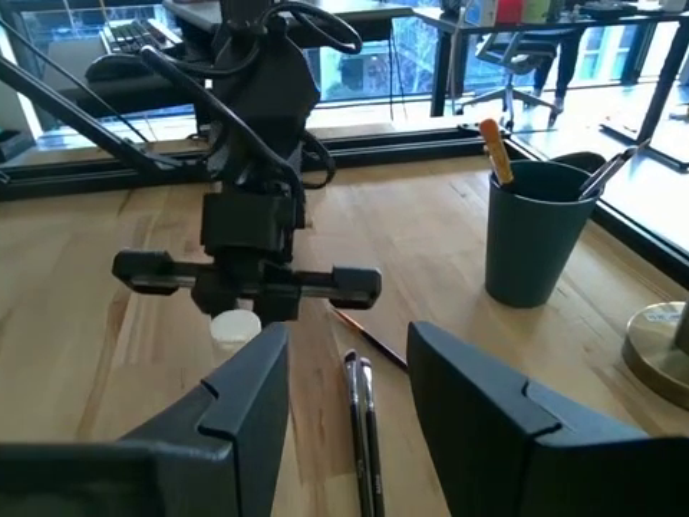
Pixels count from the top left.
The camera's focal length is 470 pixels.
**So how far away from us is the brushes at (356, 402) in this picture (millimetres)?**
Its depth is about 318 mm.

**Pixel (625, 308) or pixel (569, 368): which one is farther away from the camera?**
Farther: pixel (625, 308)

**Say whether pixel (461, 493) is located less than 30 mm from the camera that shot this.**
No.

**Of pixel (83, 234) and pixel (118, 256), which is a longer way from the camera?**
pixel (83, 234)

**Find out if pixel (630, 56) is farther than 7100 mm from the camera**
No.

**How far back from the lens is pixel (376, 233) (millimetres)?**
The depth is 517 mm.

